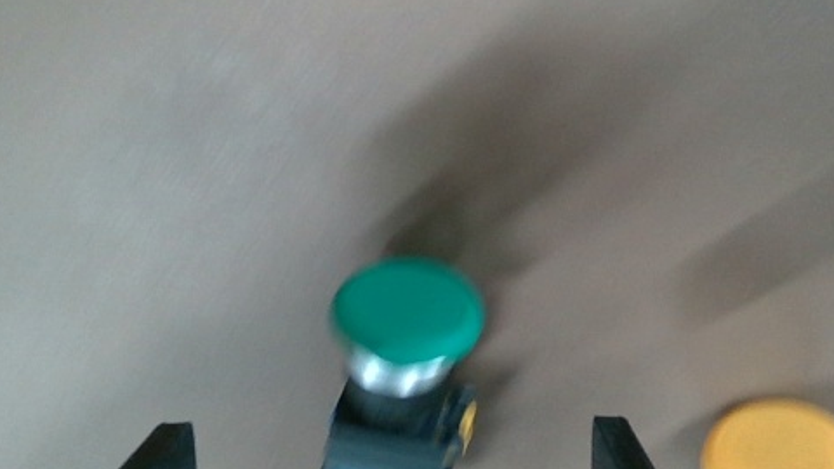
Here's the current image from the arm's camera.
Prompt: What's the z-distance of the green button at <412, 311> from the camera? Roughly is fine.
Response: 17 cm

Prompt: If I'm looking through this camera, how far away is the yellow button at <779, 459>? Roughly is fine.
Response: 17 cm

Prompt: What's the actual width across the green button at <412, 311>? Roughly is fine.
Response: 4 cm

